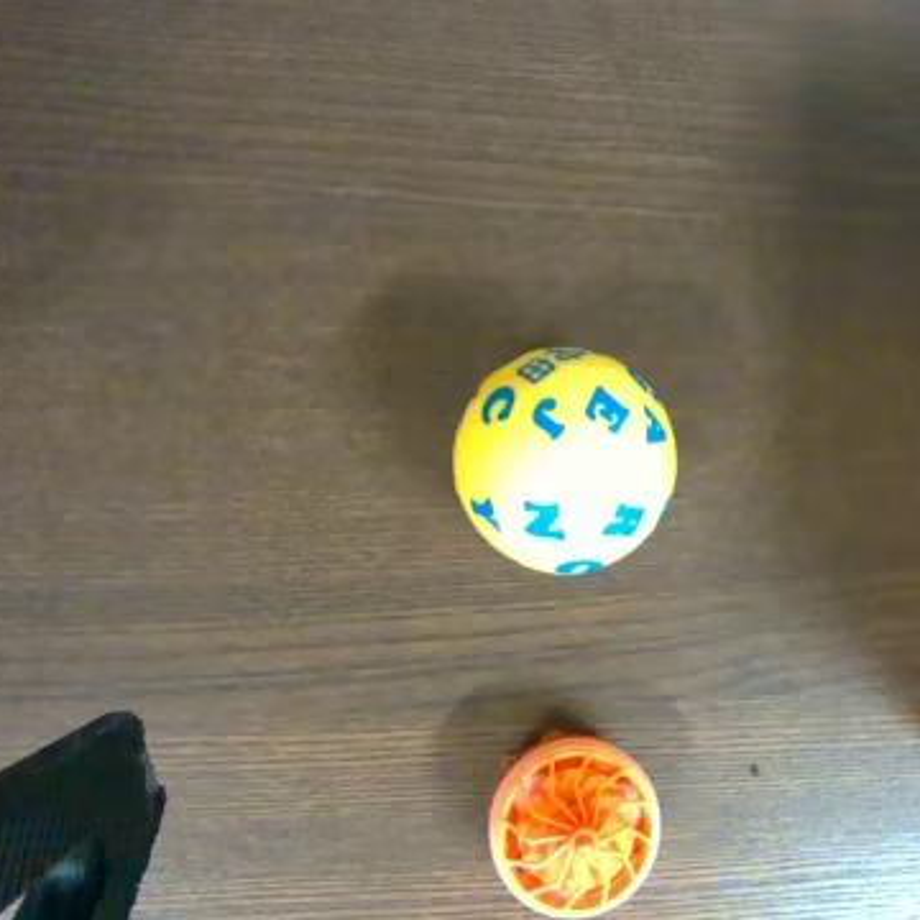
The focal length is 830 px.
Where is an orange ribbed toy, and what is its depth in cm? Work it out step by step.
Location: (568, 824)
Edge pixels: (491, 826), (658, 826)
Size in the image = 658 − 491 = 167 px
Real size ≈ 5.0 cm
Depth = focal length × real size ÷ size in the image = 830 × 5.0 ÷ 167 = 24.9 cm
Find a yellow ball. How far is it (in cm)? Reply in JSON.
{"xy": [568, 461], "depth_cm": 22.0}
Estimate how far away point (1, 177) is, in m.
0.28
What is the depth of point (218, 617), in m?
0.27
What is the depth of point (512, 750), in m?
0.27
